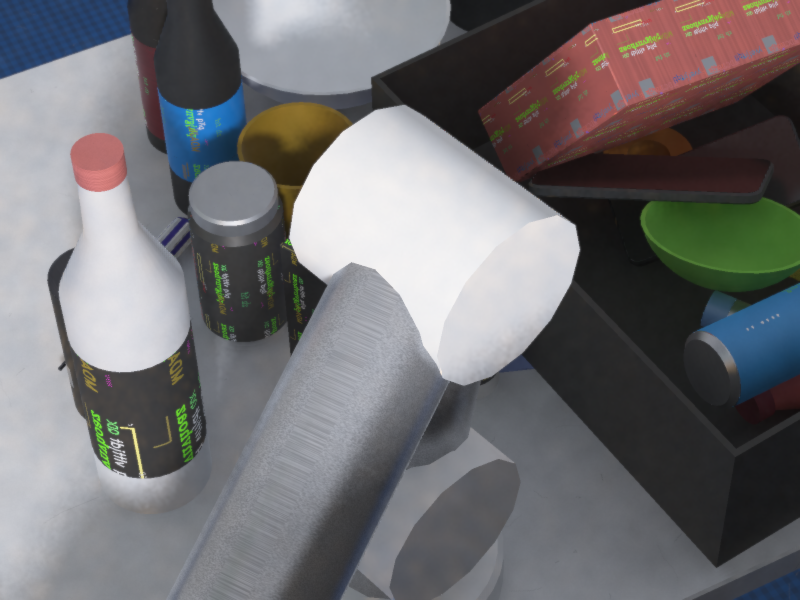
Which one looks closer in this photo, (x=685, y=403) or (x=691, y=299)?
(x=685, y=403)

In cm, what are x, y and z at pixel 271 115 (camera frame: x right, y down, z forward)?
(-9.1, -13.0, 148.2)

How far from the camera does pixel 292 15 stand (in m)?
1.686

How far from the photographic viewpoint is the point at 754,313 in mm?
1328

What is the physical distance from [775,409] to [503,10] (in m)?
0.434

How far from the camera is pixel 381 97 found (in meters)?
1.474

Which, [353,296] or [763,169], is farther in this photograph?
[763,169]

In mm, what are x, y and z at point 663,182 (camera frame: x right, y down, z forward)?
(181, -81, 1438)

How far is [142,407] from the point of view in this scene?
129.7 centimetres

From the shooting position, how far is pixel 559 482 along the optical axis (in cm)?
139.3

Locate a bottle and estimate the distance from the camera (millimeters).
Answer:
(132, 344), 1251 millimeters

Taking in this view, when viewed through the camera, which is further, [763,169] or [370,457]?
[763,169]

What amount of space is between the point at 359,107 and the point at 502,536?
435 millimetres

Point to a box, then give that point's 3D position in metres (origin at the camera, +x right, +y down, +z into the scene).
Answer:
[640, 78], at (0.155, -0.143, 1.355)

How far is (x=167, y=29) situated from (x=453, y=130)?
24.1 cm

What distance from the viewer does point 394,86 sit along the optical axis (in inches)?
58.59

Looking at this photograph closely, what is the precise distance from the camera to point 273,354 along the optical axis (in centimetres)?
147.0

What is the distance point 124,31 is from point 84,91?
3.381 ft

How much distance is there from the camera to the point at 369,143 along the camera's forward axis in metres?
1.126
